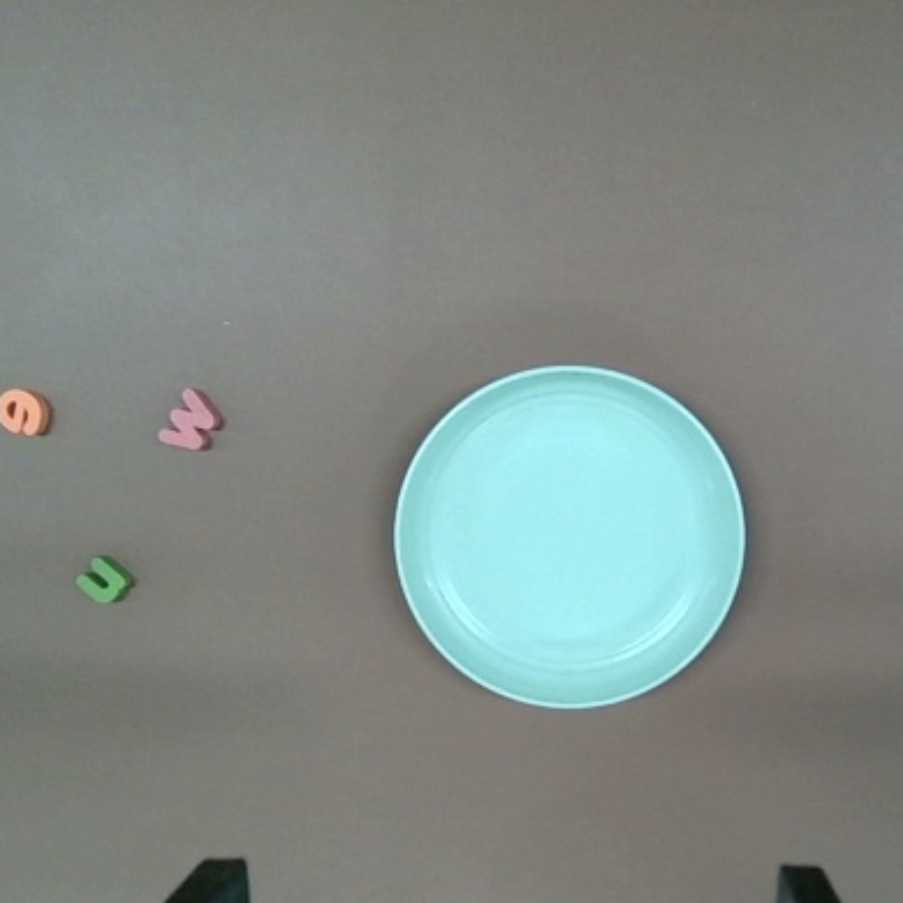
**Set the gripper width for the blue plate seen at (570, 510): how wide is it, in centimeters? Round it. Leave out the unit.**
20

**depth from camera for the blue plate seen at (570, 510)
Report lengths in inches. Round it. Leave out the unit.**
21

